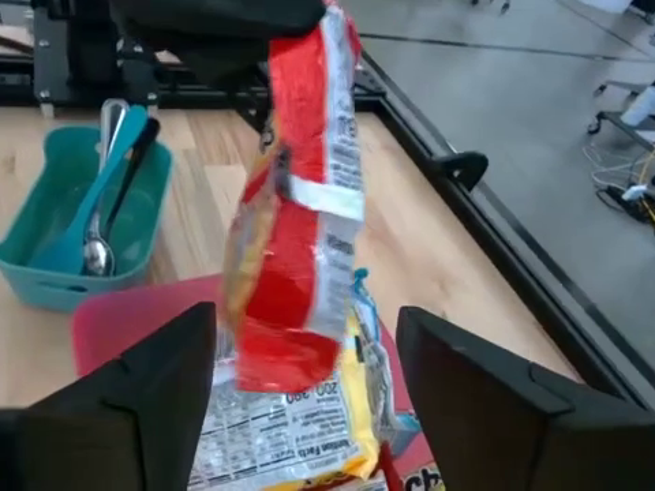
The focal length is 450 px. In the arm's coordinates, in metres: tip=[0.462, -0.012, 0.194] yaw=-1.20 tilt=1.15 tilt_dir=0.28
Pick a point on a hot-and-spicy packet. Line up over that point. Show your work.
Hot-and-spicy packet: at (299, 218)
Going straight down, the gripper lands at: (309, 323)
Error right in the picture ≈ -0.006 m
Error up in the picture ≈ 0.016 m
Picture right, in the arm's axes = (cos(yaw), sin(yaw)) = (cos(-1.20), sin(-1.20)) = (0.362, -0.932)
Picture up, in the arm's axes = (-sin(yaw), cos(yaw)) = (0.932, 0.362)
Move = error right * picture right + error up * picture up = -0.006 * (0.362, -0.932) + 0.016 * (0.932, 0.362) = (0.013, 0.011) m
Goal = tip + move = (0.462, -0.012) + (0.013, 0.011) = (0.475, -0.001) m
Length of the move = sqrt(0.013^2 + 0.011^2) = 0.017 m
Lined up to begin with (within 0.02 m)? 0.017 < 0.02, so yes
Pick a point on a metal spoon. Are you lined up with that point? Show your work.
Metal spoon: at (96, 250)
Going straight down, the gripper lands at: (309, 323)
Error right in the picture ≈ -0.106 m
Error up in the picture ≈ 0.170 m
Picture right, in the arm's axes = (cos(yaw), sin(yaw)) = (cos(-1.20), sin(-1.20)) = (0.362, -0.932)
Picture up, in the arm's axes = (-sin(yaw), cos(yaw)) = (0.932, 0.362)
Move = error right * picture right + error up * picture up = -0.106 * (0.362, -0.932) + 0.170 * (0.932, 0.362) = (0.120, 0.160) m
Goal = tip + move = (0.462, -0.012) + (0.120, 0.160) = (0.582, 0.148) m
Length of the move = sqrt(0.120^2 + 0.160^2) = 0.200 m
Lined up (within 0.02 m)? 0.200 >= 0.02, so no
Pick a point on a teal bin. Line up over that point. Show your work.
Teal bin: at (51, 291)
Going straight down, the gripper lands at: (309, 323)
Error right in the picture ≈ -0.121 m
Error up in the picture ≈ 0.120 m
Picture right, in the arm's axes = (cos(yaw), sin(yaw)) = (cos(-1.20), sin(-1.20)) = (0.362, -0.932)
Picture up, in the arm's axes = (-sin(yaw), cos(yaw)) = (0.932, 0.362)
Move = error right * picture right + error up * picture up = -0.121 * (0.362, -0.932) + 0.120 * (0.932, 0.362) = (0.068, 0.156) m
Goal = tip + move = (0.462, -0.012) + (0.068, 0.156) = (0.530, 0.144) m
Length of the move = sqrt(0.068^2 + 0.156^2) = 0.170 m
Lined up to begin with (within 0.02 m)? 0.170 >= 0.02, so no
